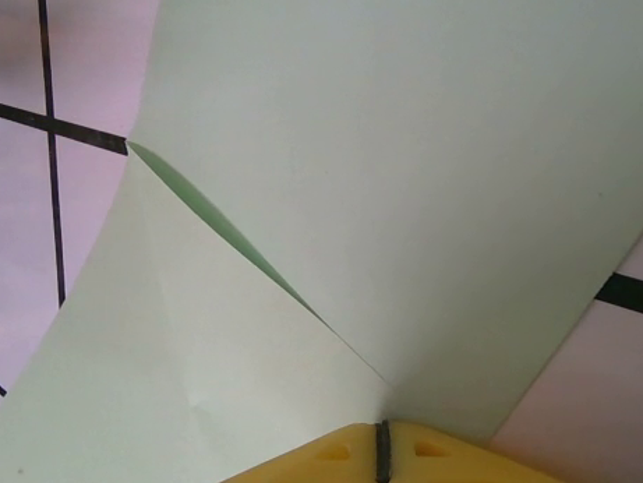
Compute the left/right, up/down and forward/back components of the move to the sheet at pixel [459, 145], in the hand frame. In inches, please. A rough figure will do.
Right by 0 inches; up by 2 inches; forward by 0 inches
